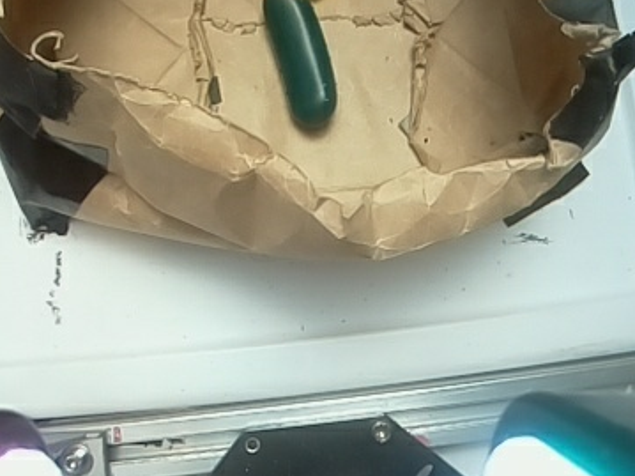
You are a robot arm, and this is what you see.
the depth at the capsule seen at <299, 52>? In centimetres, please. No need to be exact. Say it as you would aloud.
Twenty-nine centimetres.
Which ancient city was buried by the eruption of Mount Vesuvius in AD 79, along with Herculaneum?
Pompeii was buried by that eruption.
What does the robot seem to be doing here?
Possibly picking up or placing an object
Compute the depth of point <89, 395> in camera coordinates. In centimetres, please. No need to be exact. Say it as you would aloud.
Twenty-seven centimetres.
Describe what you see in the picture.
A dark green, rounded, elongated object lies in an open, crumpled brown paper container held with black tape on a white surface, with a metal rail and parts of a gripper at the bottom.
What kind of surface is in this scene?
It is a white, smooth surface with a few dark scuff marks.
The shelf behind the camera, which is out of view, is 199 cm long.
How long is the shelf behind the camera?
The shelf is 199 cm long.
